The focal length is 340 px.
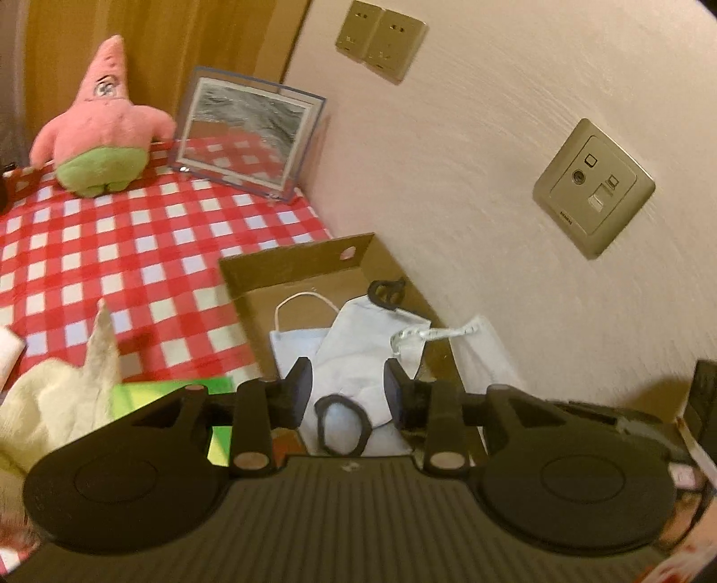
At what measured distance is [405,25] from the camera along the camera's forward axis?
1.039 feet

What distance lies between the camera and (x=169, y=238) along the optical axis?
0.40 meters

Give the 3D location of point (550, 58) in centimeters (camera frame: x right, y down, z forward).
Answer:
(18.0, -20.2, 20.8)

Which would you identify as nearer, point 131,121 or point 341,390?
point 341,390

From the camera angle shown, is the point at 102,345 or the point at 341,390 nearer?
the point at 102,345

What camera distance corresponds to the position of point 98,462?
0.154ft

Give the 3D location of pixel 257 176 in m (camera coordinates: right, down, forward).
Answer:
(-0.146, -0.170, 0.496)

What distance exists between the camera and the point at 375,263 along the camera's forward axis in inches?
17.83

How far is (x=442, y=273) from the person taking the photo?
0.37 m

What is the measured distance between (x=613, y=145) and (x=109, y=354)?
0.45 m

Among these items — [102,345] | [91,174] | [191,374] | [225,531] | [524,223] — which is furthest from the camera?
[91,174]

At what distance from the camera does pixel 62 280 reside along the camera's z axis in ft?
0.96

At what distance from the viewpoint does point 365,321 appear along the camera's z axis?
1.318 ft

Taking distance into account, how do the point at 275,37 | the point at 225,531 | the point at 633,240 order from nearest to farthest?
the point at 225,531 → the point at 633,240 → the point at 275,37

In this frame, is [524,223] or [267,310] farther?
[267,310]

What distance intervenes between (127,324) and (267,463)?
0.33 m

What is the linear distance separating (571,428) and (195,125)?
0.56 m

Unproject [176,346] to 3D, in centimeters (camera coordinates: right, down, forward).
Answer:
(-18.2, 6.4, 31.3)

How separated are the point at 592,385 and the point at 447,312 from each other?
18.8 centimetres

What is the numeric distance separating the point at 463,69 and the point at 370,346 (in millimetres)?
326

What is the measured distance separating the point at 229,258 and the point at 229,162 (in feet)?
0.77

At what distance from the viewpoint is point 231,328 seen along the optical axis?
352 millimetres

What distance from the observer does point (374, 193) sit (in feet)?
1.44
